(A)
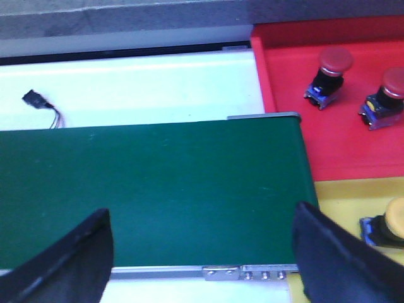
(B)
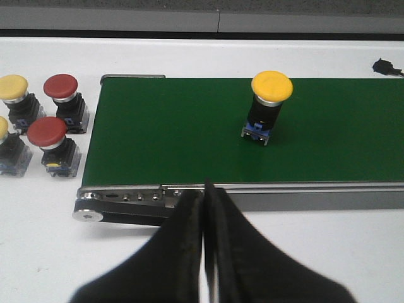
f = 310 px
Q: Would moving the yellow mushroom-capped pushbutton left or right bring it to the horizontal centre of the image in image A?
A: left
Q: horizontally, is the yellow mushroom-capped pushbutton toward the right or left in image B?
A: left
